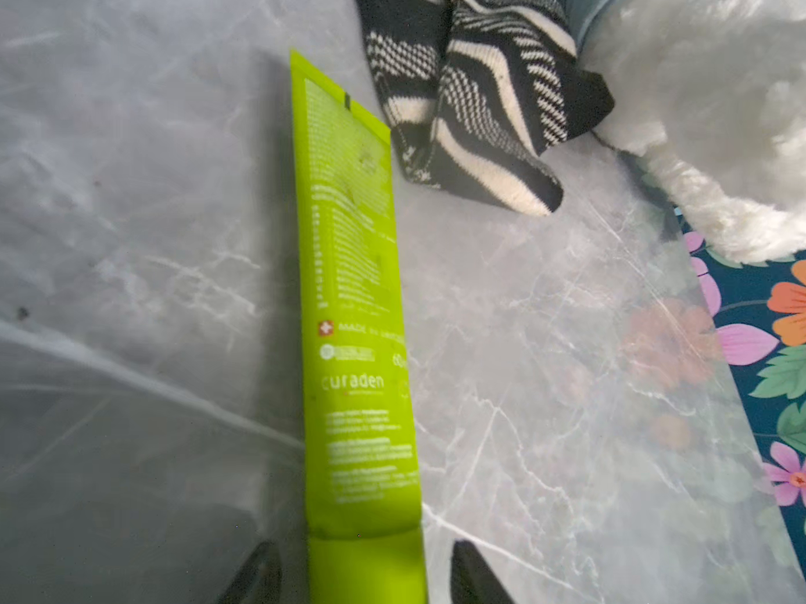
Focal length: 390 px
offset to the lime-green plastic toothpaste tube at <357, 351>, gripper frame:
left by 0.4 centimeters, up by 4.1 centimeters and forward by 2.4 centimeters
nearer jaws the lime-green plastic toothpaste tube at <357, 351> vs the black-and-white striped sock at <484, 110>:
the lime-green plastic toothpaste tube
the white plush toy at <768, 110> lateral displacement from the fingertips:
right by 15.4 centimeters
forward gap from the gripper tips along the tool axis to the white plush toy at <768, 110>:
11.0 centimeters
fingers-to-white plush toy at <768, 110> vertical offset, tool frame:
up by 9.4 centimeters
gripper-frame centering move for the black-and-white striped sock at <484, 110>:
right by 4.8 centimeters and up by 9.5 centimeters
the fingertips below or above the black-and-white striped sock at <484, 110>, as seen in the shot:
below
